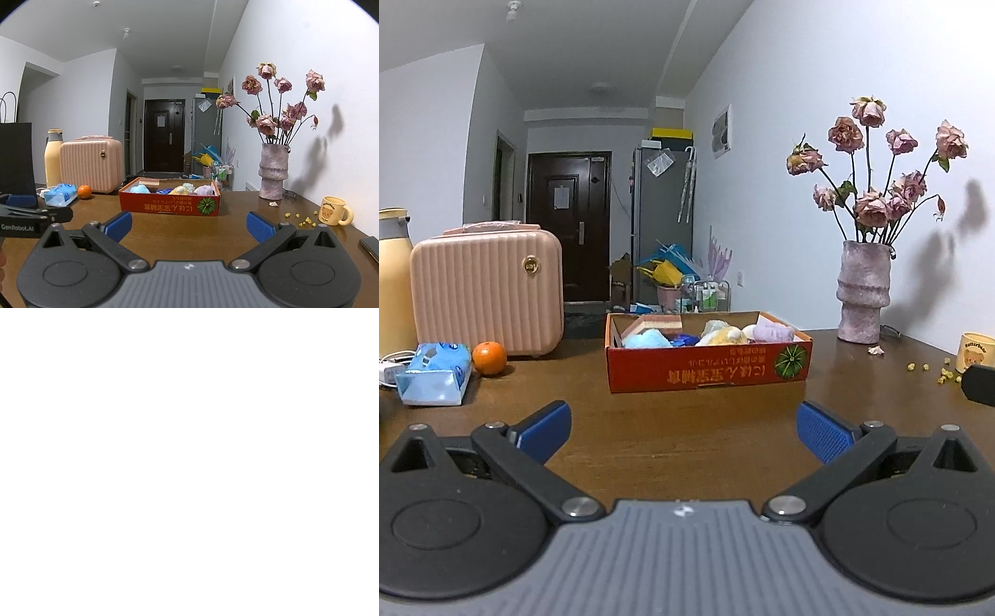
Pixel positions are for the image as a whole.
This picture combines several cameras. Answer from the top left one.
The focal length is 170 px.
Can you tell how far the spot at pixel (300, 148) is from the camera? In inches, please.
31.1
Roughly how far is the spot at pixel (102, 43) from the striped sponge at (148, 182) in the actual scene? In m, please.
3.122
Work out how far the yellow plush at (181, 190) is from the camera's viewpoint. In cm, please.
58.1
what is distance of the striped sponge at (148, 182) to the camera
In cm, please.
60.5
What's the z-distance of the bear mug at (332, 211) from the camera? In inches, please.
16.4
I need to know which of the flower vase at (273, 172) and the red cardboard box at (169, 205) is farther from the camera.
flower vase
